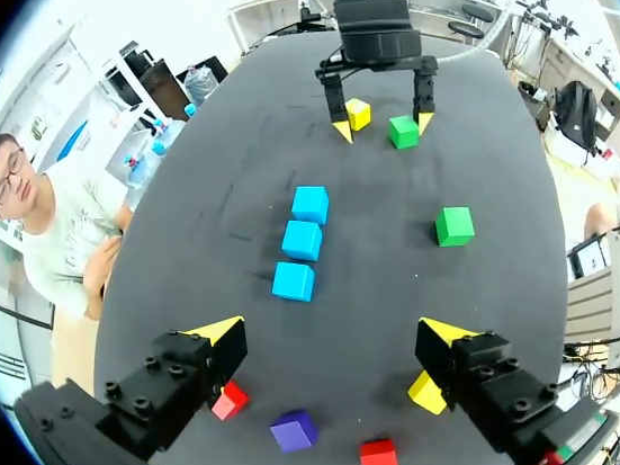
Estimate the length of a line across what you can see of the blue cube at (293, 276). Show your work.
Actual size ~ 3.3 cm
Opposite edges: (290, 299), (296, 263)
Size in pixels = sqrt((296 - 290)**2 + (299 - 263)**2) = 36 px
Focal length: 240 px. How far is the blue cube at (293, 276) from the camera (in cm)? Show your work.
Distance from the camera = focal length * actual size / size in pixels = 240 * 3.3 / 36 = 22.0 cm
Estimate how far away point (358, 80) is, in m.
0.361
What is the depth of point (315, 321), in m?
0.218
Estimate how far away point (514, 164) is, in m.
0.252
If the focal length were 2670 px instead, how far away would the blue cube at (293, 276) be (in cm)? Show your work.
Distance from the camera = focal length * actual size / size in pixels = 2670 * 3.3 / 36 = 244.8 cm
